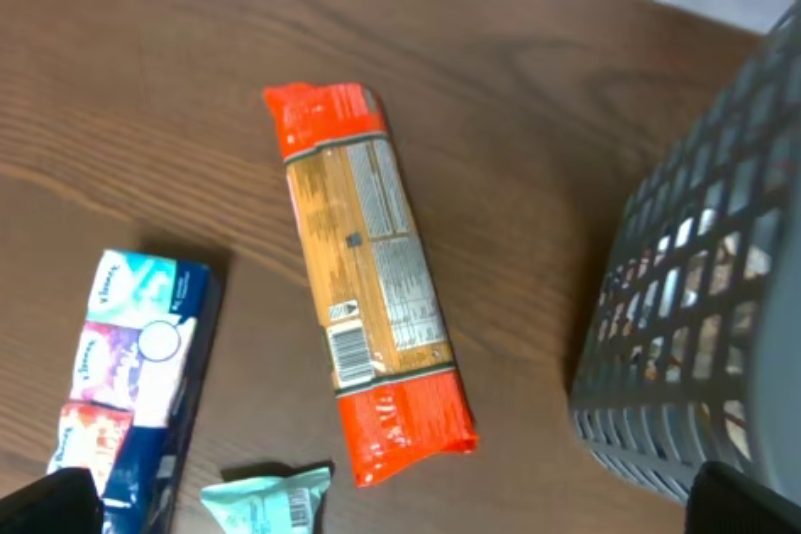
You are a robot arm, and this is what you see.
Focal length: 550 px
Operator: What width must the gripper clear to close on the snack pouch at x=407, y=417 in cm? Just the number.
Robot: 8.4
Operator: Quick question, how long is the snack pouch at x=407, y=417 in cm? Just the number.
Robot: 28.6
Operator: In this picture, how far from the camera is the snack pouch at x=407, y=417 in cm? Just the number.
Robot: 37.4
